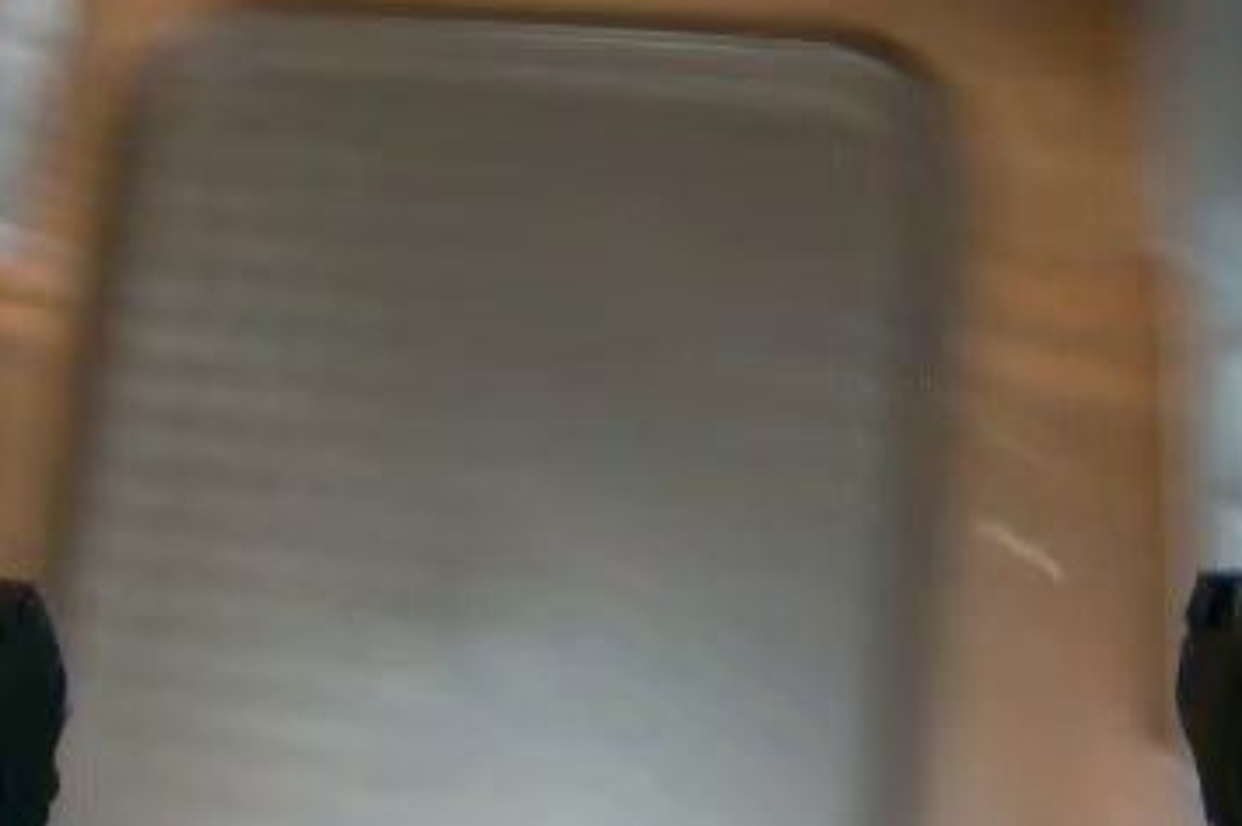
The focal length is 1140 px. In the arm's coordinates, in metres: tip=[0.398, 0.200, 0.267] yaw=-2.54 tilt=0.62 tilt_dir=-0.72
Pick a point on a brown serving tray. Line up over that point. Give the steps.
Brown serving tray: at (502, 407)
Where the gripper would land: (748, 517)
Gap right in the picture ≈ -0.081 m
Gap up in the picture ≈ 0.035 m
Picture right, in the arm's axes = (cos(yaw), sin(yaw)) = (cos(-2.54), sin(-2.54)) = (-0.824, -0.566)
Picture up, in the arm's axes = (-sin(yaw), cos(yaw)) = (0.566, -0.824)
Move = gap right × picture right + gap up × picture up = -0.081 × (-0.824, -0.566) + 0.035 × (0.566, -0.824) = (0.087, 0.017) m
Target = tip + move = (0.398, 0.200) + (0.087, 0.017) = (0.485, 0.217) m
Distance to move = √(0.087² + 0.017²) = 0.089 m
Lined up before moving (within 0.02 m)? 0.089 ≥ 0.02, so no
